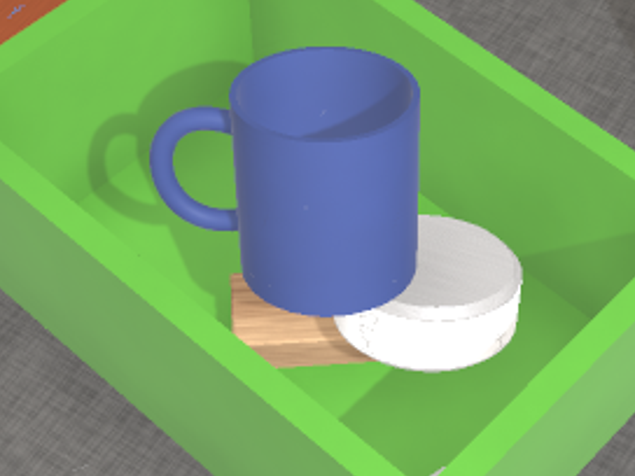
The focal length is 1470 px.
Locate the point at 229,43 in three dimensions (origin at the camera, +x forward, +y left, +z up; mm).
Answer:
(792, 46, 104)

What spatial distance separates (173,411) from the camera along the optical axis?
0.667 m

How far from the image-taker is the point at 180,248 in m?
0.757

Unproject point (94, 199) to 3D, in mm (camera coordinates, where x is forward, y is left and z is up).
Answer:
(776, 115, 20)

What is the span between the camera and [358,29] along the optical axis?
0.721 metres

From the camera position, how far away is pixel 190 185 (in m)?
0.780

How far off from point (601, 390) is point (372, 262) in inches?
4.41

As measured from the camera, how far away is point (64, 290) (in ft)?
2.202

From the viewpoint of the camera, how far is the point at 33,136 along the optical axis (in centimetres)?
71.5

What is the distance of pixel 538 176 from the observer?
68.4cm

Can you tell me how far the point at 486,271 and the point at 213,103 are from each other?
22.4 cm

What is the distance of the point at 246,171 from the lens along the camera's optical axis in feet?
1.984
